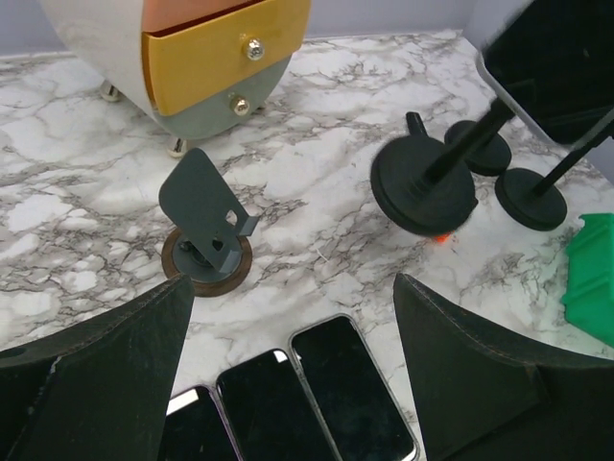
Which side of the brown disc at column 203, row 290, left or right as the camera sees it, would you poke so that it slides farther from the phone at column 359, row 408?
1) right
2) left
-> 1
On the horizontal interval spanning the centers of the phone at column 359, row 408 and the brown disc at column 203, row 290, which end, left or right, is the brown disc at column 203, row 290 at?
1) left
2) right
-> 1
